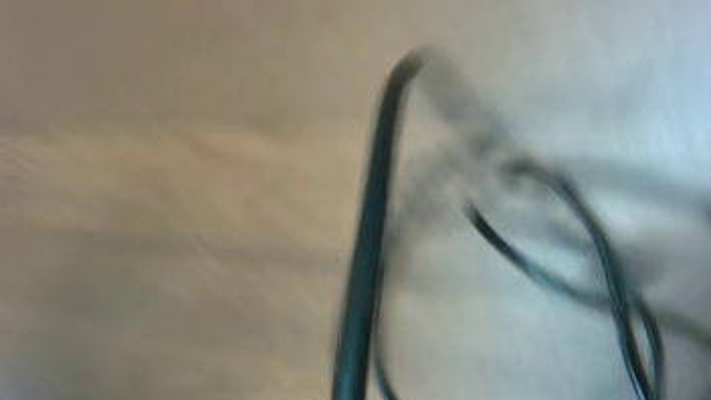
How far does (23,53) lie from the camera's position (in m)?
0.53

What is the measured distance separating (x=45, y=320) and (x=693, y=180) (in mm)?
470

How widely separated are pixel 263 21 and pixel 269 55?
0.02 metres

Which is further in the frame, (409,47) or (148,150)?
(148,150)

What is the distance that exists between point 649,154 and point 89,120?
386 mm

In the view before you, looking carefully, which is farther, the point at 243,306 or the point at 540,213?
the point at 243,306

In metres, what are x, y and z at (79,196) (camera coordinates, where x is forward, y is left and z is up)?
(0.497, 0.211, 0.002)

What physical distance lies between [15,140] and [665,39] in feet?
1.58

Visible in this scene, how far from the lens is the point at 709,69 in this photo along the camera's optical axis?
30.4 cm

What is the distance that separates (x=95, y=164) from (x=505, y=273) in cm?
31.5

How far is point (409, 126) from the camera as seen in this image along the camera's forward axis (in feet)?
1.22

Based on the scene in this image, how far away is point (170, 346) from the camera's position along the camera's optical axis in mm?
457

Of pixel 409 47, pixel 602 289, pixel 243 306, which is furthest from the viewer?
pixel 243 306

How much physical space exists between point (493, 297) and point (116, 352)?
29.1cm

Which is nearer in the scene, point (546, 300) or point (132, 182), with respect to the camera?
point (546, 300)

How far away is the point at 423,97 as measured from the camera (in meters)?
0.37

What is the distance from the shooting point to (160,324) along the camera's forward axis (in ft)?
1.51

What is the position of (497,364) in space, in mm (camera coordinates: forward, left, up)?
(350, -76, -88)

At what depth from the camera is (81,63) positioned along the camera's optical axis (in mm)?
494

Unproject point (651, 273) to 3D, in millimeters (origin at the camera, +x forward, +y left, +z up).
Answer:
(316, -142, -35)

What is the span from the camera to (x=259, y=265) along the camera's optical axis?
0.42 m

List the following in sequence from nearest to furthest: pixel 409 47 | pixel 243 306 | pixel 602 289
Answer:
pixel 602 289 → pixel 409 47 → pixel 243 306

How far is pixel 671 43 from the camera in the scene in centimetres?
31.1
